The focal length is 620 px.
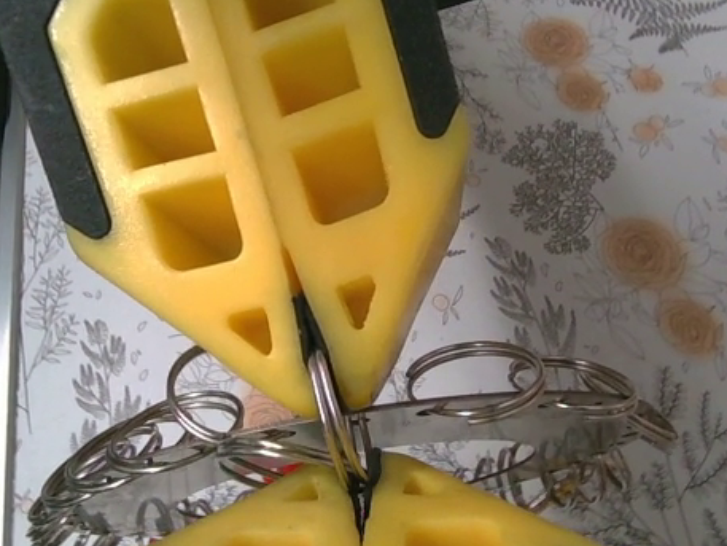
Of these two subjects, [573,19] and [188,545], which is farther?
[573,19]

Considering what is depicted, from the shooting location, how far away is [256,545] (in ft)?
0.237

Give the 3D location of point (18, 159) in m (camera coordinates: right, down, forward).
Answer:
(-0.198, -0.065, 0.347)

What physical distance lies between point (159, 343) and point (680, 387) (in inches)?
9.44

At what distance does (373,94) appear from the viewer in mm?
73

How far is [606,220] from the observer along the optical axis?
1.048 feet

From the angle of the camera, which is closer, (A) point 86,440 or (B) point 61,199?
(B) point 61,199

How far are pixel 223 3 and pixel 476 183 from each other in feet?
0.888

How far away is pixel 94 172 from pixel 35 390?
253 mm

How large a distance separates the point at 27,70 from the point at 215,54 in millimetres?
23

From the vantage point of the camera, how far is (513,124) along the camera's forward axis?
34.8 cm

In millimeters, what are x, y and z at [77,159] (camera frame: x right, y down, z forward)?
(-35, -14, 74)

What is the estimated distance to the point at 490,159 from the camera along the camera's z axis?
1.108 feet

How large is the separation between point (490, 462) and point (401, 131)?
22.2 cm

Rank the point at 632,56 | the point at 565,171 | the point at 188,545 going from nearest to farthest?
the point at 188,545 < the point at 565,171 < the point at 632,56

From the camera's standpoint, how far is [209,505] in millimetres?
256

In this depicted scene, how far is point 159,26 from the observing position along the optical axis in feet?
0.251

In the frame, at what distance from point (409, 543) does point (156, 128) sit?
58mm

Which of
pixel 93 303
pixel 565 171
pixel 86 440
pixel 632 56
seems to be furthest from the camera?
pixel 632 56

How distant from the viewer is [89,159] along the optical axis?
74 millimetres

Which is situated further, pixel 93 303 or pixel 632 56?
pixel 632 56

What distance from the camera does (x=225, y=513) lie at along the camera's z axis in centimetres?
7.4

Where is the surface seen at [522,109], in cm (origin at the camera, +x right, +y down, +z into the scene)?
(9.1, -9.4, 35.3)
